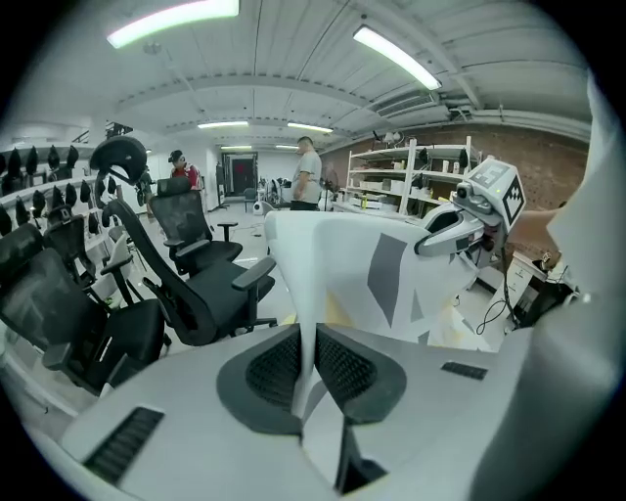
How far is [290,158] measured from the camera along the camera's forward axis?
220.27 inches

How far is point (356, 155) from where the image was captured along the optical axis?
133.01 inches

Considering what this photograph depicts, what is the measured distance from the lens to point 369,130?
12.021 ft

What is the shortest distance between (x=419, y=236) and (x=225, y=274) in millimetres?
1003

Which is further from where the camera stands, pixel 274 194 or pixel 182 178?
pixel 274 194

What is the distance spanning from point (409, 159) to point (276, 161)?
17.011 ft

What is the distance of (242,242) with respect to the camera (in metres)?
2.570

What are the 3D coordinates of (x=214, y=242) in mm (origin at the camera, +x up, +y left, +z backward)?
(81, 966, -1342)

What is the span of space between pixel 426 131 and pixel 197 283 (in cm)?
428.4

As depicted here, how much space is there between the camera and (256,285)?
63.3 cm

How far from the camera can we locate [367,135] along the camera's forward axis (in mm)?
3642

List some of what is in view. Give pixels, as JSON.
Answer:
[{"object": "fabric", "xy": [322, 285]}]

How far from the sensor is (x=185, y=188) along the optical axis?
1117 millimetres

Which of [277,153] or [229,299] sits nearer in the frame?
[229,299]

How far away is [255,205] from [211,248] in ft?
11.784

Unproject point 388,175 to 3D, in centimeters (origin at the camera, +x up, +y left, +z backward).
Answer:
(178.2, -186.6, -307.4)

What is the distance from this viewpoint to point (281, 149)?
5418 mm

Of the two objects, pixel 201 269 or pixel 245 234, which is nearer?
pixel 201 269
